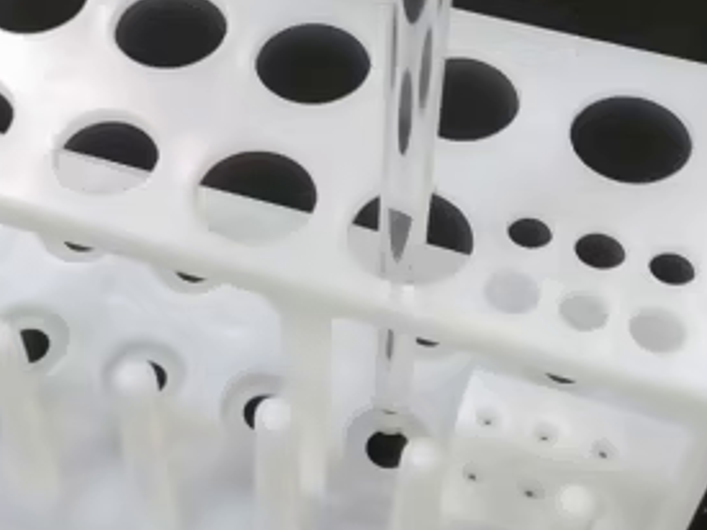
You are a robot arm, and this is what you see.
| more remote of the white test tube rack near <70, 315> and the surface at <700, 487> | the white test tube rack near <70, 315> |
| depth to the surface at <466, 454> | 332 mm |
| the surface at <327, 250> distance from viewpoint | 271 mm |
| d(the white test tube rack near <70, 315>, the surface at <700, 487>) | 151 mm |
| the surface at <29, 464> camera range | 319 mm |
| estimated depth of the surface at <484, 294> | 268 mm |
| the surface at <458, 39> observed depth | 301 mm |
